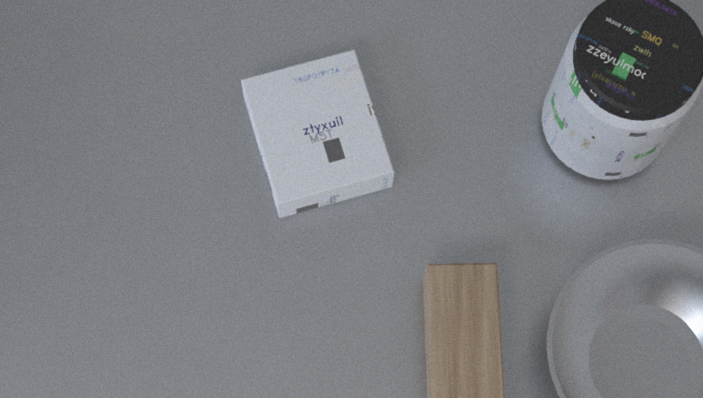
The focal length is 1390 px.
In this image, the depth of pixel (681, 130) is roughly 85.3 cm.
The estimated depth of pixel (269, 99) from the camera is 82.2 cm.
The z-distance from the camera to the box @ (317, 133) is 81.6 cm.
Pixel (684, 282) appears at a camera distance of 80.5 cm.
